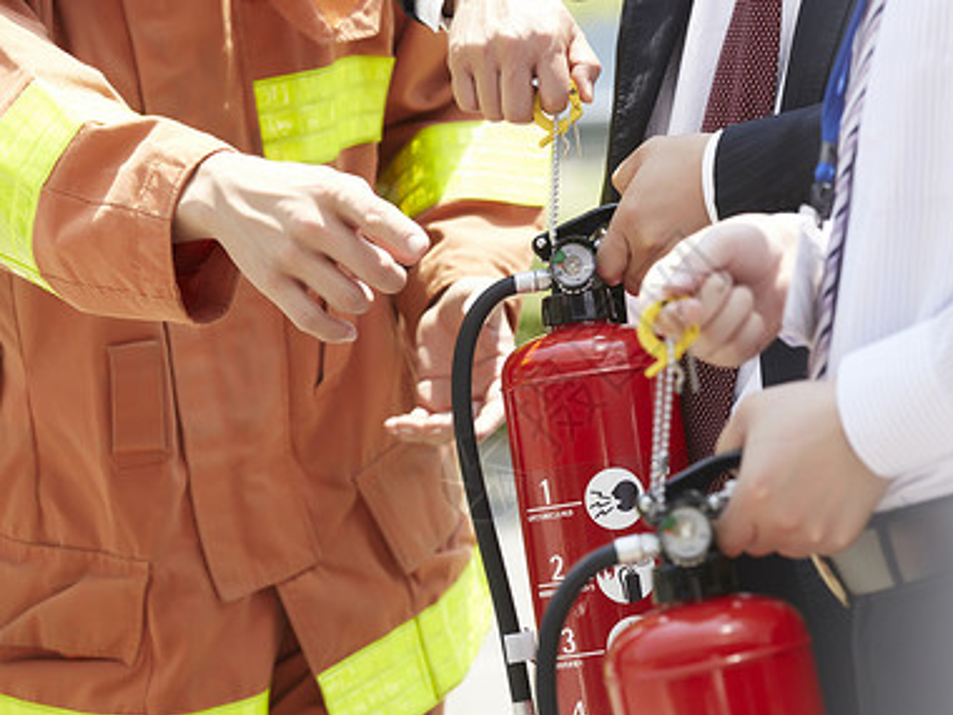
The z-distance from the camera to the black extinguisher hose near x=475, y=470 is 202.4 cm.
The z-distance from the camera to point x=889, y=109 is 161.9 cm.
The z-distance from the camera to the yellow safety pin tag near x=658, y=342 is 165.1 cm.
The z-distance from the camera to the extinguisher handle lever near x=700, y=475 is 166.9 cm.
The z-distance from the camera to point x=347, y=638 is 235.5 cm.
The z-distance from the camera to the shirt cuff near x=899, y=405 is 155.4 cm.
